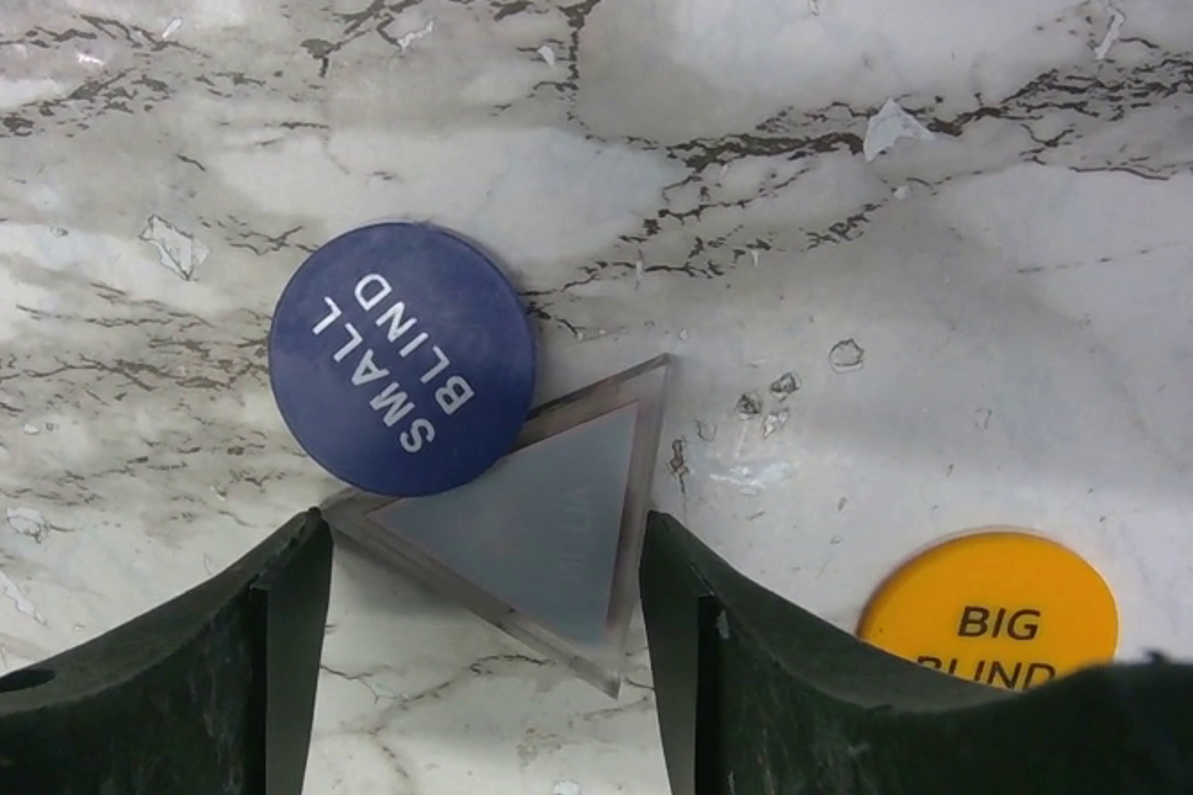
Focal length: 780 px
Tell me the width of the blue SMALL BLIND button at [402, 346] in the real world.
A. 1.9 inches B. 5.2 inches C. 1.1 inches D. 3.1 inches
A

Camera-to-yellow BIG BLIND button at [995, 610] range?
A. 5.9 inches B. 10.8 inches C. 19.9 inches D. 36.4 inches
A

